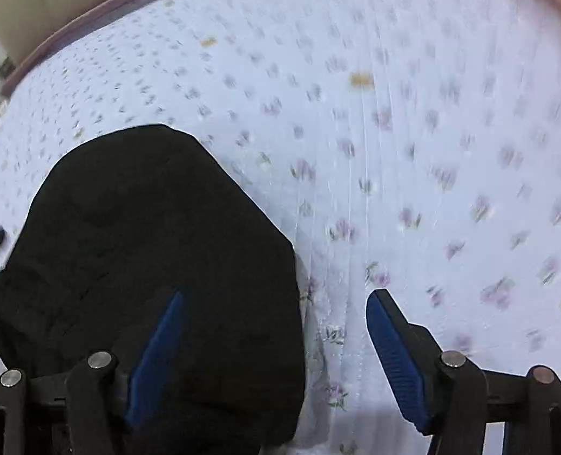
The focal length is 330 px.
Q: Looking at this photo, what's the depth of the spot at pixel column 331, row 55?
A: 25 centimetres
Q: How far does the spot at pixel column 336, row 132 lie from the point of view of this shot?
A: 21 centimetres
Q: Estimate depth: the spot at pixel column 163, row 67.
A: 33 centimetres
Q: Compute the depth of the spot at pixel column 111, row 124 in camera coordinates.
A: 31 centimetres
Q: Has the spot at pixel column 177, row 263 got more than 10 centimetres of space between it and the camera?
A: yes
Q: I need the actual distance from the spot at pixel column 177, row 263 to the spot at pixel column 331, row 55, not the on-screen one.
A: 20 centimetres
